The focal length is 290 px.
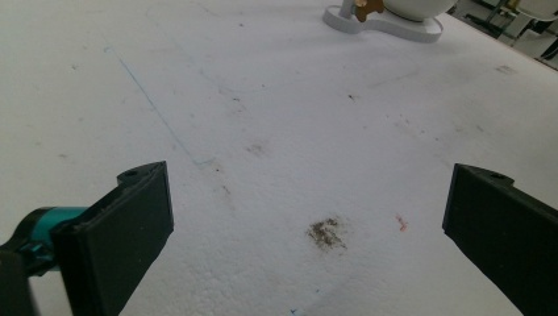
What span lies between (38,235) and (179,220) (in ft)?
0.294

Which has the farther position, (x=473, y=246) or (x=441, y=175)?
(x=441, y=175)

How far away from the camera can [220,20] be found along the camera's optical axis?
327mm

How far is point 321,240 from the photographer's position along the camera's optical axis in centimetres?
16.4

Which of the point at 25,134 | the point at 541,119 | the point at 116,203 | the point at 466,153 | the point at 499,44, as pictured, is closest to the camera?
the point at 116,203

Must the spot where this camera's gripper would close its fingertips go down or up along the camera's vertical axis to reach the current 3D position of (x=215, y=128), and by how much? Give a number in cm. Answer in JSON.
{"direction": "up", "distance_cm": 2.9}

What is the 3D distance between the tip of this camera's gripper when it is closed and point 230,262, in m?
0.064

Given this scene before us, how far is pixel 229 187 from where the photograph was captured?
0.173 m

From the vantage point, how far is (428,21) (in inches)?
19.44

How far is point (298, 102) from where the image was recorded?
252 mm

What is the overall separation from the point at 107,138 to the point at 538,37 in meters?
2.743

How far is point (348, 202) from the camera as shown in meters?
0.189

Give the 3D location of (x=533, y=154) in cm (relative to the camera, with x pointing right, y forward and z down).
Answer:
(26.3, 29.3, -0.3)

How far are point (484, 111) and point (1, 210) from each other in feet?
1.418

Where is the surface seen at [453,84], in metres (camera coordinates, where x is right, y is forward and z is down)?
(0.224, 0.364, -0.094)

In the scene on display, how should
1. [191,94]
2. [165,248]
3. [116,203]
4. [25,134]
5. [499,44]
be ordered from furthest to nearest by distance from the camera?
1. [499,44]
2. [191,94]
3. [25,134]
4. [165,248]
5. [116,203]

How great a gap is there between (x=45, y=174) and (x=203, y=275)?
0.331 feet

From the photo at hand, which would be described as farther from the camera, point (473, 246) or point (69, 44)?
point (69, 44)

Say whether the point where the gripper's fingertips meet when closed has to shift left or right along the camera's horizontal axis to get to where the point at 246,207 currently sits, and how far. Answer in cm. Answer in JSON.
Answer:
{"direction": "left", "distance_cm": 2.8}

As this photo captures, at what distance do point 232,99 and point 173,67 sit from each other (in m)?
0.060

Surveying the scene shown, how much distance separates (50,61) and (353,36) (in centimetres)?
34.2

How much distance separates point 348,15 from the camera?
1.290ft

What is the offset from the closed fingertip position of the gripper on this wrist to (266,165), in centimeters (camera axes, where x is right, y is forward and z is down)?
(-1.8, 7.9, -0.3)

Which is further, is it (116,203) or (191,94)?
(191,94)

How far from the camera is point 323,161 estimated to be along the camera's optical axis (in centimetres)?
20.9

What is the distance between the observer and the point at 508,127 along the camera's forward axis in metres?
0.322

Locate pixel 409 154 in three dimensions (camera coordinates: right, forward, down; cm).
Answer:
(11.0, 24.0, -0.3)
